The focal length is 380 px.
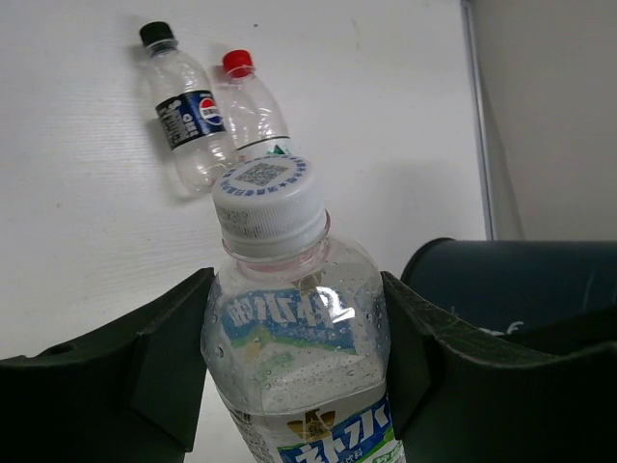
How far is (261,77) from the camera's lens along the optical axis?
0.44 m

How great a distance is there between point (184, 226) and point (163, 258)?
0.04 m

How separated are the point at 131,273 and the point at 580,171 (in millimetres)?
708

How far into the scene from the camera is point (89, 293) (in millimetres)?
338

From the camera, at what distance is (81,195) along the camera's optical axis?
1.103 feet

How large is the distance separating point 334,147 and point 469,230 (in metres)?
0.32

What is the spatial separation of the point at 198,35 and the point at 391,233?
1.160 feet

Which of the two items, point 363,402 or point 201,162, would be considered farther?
point 201,162

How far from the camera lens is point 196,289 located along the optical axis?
0.12 m

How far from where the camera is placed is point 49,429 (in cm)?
5.8

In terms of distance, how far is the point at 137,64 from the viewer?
0.36 metres

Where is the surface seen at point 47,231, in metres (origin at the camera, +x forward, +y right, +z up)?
(0.322, -0.227, 0.005)

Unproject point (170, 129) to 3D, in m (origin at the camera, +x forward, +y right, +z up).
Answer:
(0.342, -0.129, 0.098)

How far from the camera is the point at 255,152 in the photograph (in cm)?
37.8

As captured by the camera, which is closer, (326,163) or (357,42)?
(326,163)

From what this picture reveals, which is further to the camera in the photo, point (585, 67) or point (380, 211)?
point (585, 67)

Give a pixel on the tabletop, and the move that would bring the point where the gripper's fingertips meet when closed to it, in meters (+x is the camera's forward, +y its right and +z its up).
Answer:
(386,116), offset (0.401, 0.115, 0.192)

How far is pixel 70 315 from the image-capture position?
33.0 centimetres
